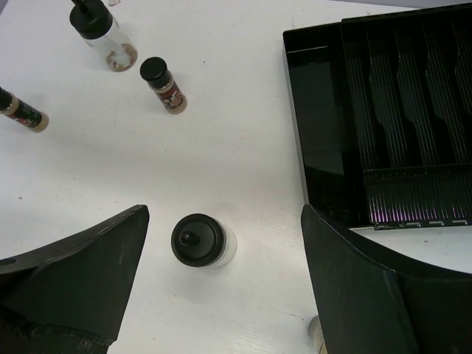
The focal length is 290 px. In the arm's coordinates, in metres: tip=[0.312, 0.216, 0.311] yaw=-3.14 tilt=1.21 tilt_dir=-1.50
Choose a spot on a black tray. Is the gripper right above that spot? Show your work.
Black tray: pixel (380, 84)
Going straight down, the gripper lands at: (264, 254)
Offset right in the image ≈ 0.190 m
Offset up in the image ≈ 0.258 m
Image right, in the arm's axes = (cos(yaw), sin(yaw)) = (cos(-3.14), sin(-3.14)) = (-1.000, -0.002)
Image up, in the arm's axes = (-sin(yaw), cos(yaw)) = (0.002, -1.000)
Move = offset right × image right + offset up × image up = 0.190 × (-1.000, -0.002) + 0.258 × (0.002, -1.000) = (-0.189, -0.258) m
Target = tip + move = (0.312, 0.216) + (-0.189, -0.258) = (0.123, -0.042) m
Distance to move = √((-0.189)² + (-0.258)²) = 0.320 m
Lined up (within 0.02 m)? 0.320 ≥ 0.02, so no
